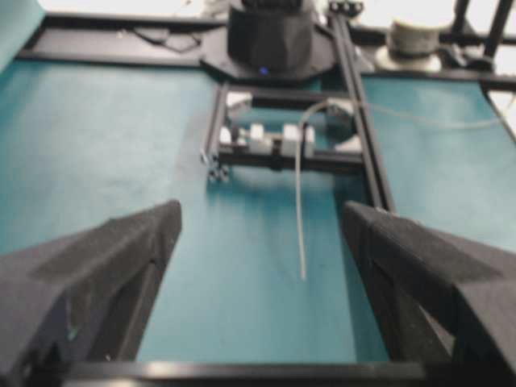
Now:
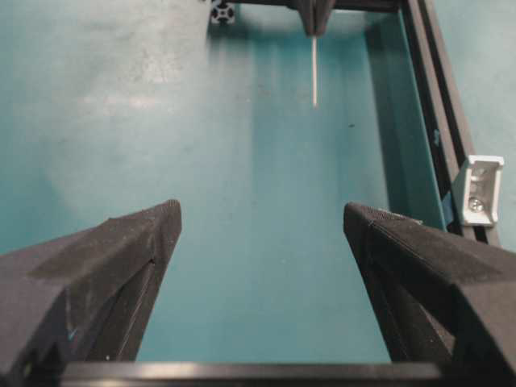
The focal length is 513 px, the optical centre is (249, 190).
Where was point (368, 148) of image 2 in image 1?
[336, 284]
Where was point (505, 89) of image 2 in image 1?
hidden
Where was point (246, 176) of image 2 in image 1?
[236, 306]
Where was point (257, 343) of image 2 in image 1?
out of view
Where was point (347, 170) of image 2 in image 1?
[319, 302]
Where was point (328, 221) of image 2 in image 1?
[304, 344]
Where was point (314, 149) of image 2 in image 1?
[292, 284]
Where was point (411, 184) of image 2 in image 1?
[371, 314]
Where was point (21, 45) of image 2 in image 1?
[53, 196]
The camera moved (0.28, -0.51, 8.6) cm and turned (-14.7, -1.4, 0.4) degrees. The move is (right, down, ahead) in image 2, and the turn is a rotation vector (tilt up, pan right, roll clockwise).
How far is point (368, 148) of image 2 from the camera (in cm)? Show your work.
Same point in image 1: (336, 284)
Lens distortion: small
With the camera's turn undone = (336, 284) rotated by (14.7, 1.4, -0.4) degrees = (348, 151)
Parallax in x = 348 − 368 = -20 px
Pixels from centre = 348 − 249 = 99 px
Depth = (focal length × move right − pixels from centre × move ahead) / parallax = (513 × 0.28 − 99 × 8.6) / (-20) = (143.64 − 851.4) / (-20) = -707.76 / (-20) = 35.4 cm
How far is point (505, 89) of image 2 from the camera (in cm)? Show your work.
Same point in image 1: hidden, so can't triangulate
Estimated depth ≈ 39.8 cm
